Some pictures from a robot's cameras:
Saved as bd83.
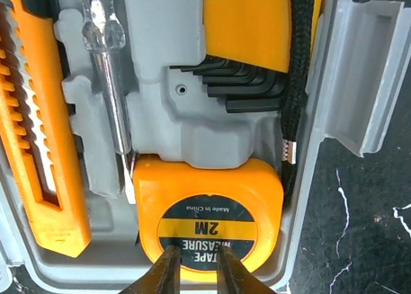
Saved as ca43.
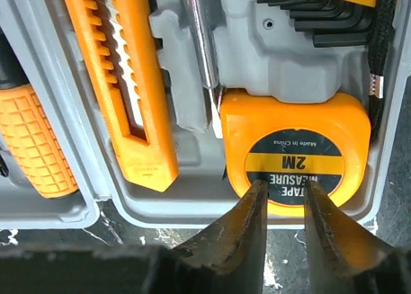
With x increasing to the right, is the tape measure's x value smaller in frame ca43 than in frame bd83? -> no
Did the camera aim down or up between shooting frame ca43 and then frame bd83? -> up
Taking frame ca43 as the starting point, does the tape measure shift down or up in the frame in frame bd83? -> down
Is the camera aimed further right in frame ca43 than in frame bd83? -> no
